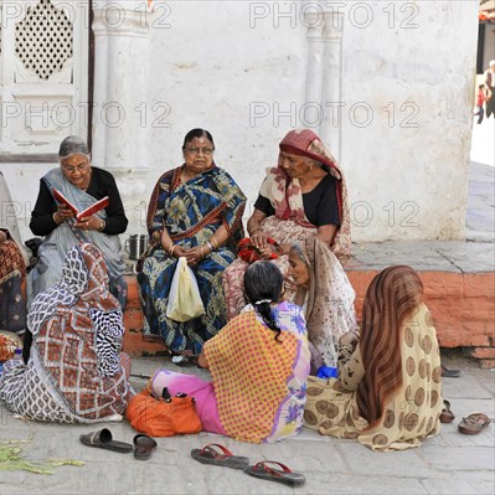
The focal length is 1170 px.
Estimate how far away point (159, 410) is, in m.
5.629
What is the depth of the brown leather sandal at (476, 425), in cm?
584.8
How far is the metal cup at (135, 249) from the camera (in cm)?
766.8
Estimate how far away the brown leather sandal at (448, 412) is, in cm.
596.1
